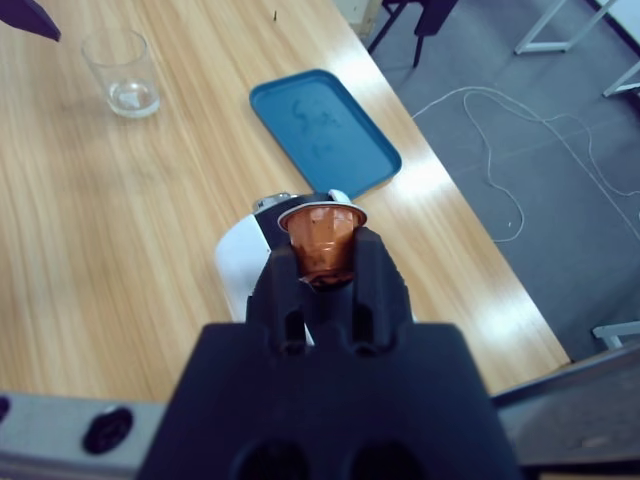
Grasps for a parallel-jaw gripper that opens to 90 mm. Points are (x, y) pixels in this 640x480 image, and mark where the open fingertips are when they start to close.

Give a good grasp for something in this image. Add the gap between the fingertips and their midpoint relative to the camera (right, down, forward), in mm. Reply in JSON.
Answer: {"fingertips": [[80, 67], [156, 57]], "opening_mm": 90, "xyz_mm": [-266, -246, 372]}

